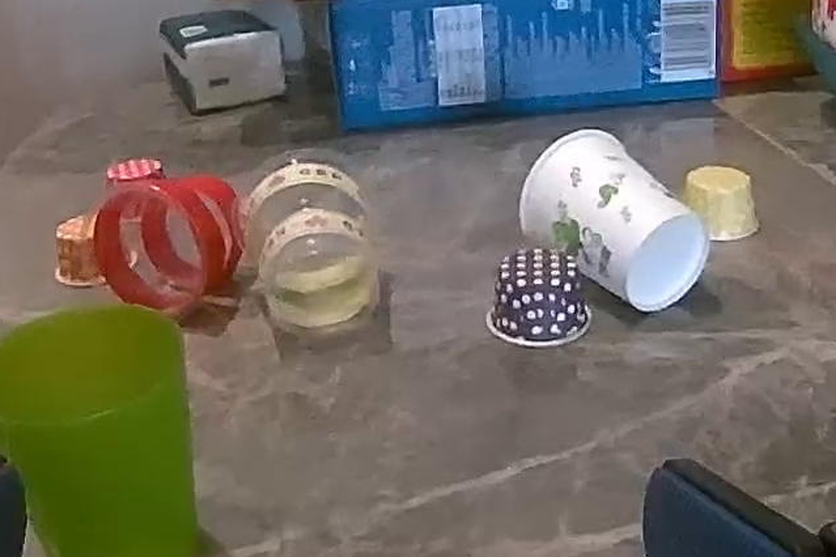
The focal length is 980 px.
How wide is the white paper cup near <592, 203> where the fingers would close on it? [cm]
5.6 centimetres
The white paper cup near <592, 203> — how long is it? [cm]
9.7 centimetres
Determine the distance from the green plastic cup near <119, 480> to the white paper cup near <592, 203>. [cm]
25.8 centimetres
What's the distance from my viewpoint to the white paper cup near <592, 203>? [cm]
44.4 centimetres
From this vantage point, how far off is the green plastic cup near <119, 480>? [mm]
289 millimetres
